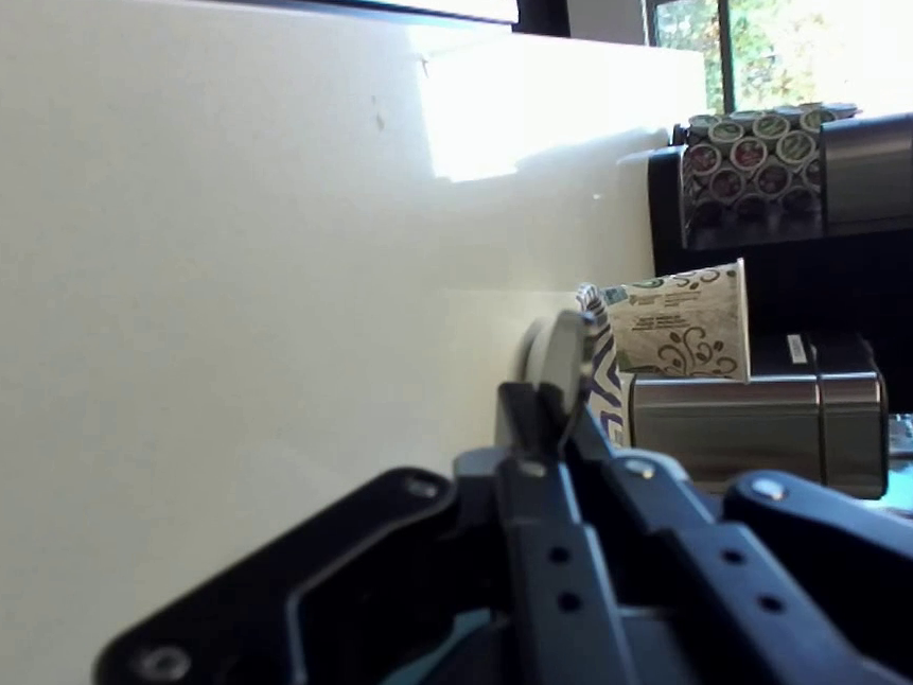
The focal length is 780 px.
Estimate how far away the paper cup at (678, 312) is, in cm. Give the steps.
Actual span: about 7.1 cm
Edge pixels: (670, 276), (692, 375)
Span in pixels = sqrt((692 - 670)^2 + (375 - 276)^2) = 101 px
Distance = focal length * actual span / span in pixels = 780 * 7.1 / 101 = 54.8 cm
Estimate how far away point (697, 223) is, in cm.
117.7
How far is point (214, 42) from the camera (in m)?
0.202
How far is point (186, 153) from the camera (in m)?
0.190
